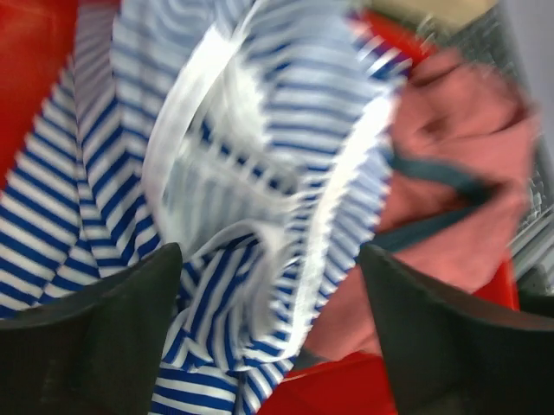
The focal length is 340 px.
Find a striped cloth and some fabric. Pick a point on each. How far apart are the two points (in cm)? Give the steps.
Striped cloth: pixel (78, 222), depth: about 16.3 cm
Fabric: pixel (464, 117), depth: about 24.0 cm
Offset across the image: about 24.3 cm
Depth offset = 24.0 - 16.3 = 7.7 cm
Distance = sqrt(offset across the image^2 + depth offset^2) = sqrt(24.3^2 + 7.7^2) = 25.5 cm
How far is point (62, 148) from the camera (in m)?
0.170
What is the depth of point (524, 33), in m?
0.589
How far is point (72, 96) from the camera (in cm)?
17.9
